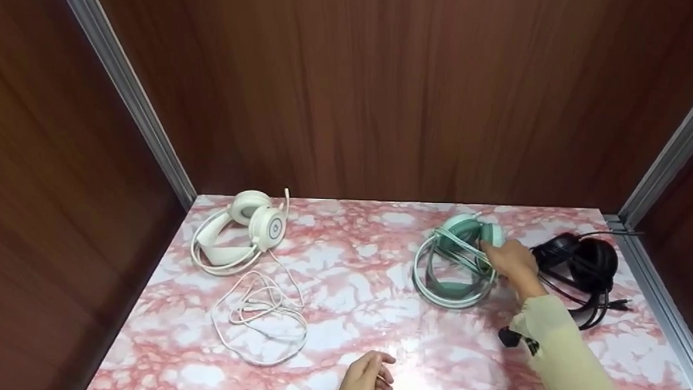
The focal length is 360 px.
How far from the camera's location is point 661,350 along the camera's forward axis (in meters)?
0.636

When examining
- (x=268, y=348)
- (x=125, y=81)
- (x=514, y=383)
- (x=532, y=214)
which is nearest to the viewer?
(x=514, y=383)

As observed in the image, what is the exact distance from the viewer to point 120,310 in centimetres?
79.9

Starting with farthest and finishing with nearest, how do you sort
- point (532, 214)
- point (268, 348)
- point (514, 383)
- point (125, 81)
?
point (532, 214) > point (125, 81) > point (268, 348) > point (514, 383)

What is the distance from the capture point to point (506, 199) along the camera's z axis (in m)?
0.928

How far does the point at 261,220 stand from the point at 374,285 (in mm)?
296

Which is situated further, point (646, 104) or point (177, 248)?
point (177, 248)

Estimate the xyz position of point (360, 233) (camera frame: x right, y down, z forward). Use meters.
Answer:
(0.037, 0.099, 0.901)

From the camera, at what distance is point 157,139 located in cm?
89.6

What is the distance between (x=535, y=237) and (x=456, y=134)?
1.061 feet

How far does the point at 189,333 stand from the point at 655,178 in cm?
110.4

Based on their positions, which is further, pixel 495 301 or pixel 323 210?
pixel 323 210

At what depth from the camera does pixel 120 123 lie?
2.658ft

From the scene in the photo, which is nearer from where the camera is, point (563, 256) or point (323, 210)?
point (563, 256)

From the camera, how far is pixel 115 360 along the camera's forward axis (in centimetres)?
70.8

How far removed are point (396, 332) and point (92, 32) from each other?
0.818 metres

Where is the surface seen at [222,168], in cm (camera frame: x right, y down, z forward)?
(-32.8, -6.8, 98.5)

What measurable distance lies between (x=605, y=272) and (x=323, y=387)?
1.975 feet

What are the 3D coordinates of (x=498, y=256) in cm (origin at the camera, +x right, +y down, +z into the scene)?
(27.7, 11.2, 63.1)

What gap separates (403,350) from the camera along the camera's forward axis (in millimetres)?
677

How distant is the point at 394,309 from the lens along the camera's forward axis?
744mm

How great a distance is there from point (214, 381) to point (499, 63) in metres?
0.815

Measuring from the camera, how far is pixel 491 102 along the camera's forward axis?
29.82 inches
